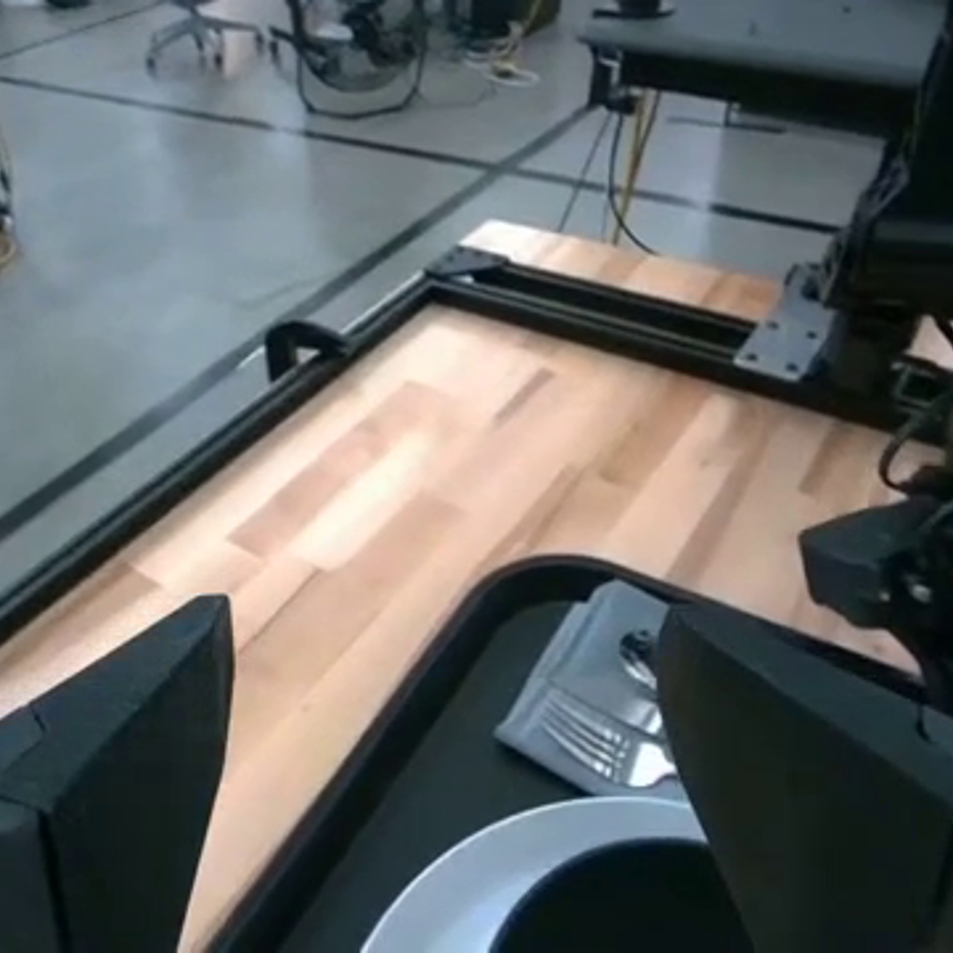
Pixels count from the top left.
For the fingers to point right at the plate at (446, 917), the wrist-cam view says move down.
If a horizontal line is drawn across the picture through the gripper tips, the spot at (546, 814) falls below it.
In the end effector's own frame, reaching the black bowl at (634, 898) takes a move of 9.7 cm to the right, 22.0 cm down and 17.1 cm forward.
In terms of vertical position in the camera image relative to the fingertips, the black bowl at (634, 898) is further down.
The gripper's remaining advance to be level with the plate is 19.7 cm.
